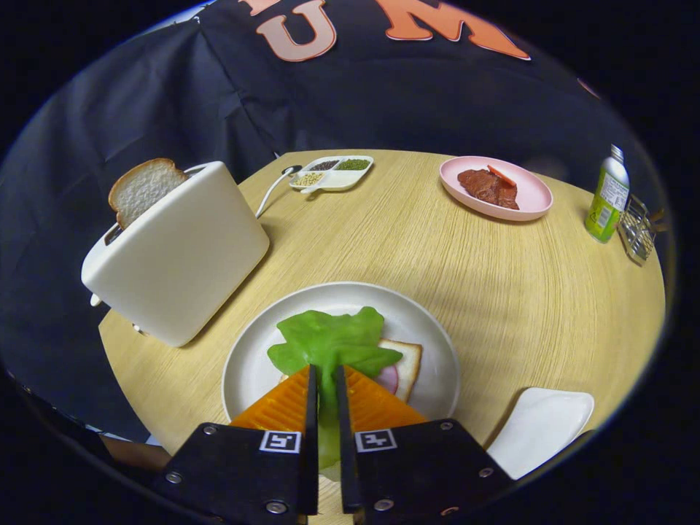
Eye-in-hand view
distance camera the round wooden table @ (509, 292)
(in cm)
It's roughly 22.1 centimeters from the lens.

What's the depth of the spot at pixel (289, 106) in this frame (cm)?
It's roughly 76.4 centimeters from the lens.

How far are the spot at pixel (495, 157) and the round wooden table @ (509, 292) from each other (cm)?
Looks like 48.2 centimeters.

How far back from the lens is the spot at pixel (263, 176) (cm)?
Roughly 59.9 centimeters from the viewpoint.

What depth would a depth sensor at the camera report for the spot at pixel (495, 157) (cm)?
I'd estimate 48.0 centimeters.

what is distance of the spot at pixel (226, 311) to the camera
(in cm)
Looks like 27.3 centimeters.

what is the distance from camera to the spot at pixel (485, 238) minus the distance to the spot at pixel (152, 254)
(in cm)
by 11.1 centimeters

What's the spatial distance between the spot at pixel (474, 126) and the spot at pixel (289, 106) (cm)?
Close to 72.3 centimeters.

